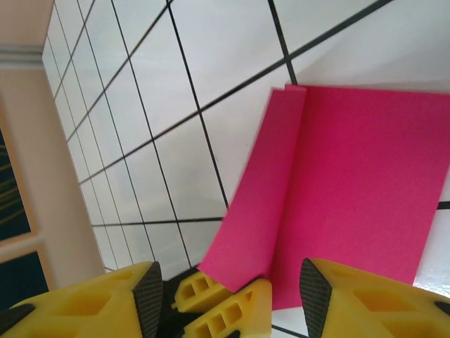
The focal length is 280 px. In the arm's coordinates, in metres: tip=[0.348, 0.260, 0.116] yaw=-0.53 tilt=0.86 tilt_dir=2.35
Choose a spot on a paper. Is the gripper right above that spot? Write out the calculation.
Paper: at (369, 153)
Spot straight below the gripper: (363, 199)
Offset right in the picture ≈ 0.001 m
Offset up in the picture ≈ 0.026 m
Picture right, in the arm's axes = (cos(yaw), sin(yaw)) = (cos(-0.53), sin(-0.53)) = (0.863, -0.506)
Picture up, in the arm's axes = (-sin(yaw), cos(yaw)) = (0.506, 0.863)
Move = offset right × picture right + offset up × picture up = 0.001 × (0.863, -0.506) + 0.026 × (0.506, 0.863) = (0.014, 0.022) m
Target = tip + move = (0.348, 0.260) + (0.014, 0.022) = (0.362, 0.282) m
Length of the move = √(0.014² + 0.022²) = 0.026 m
Lined up (within 0.02 m)? 0.026 ≥ 0.02, so no
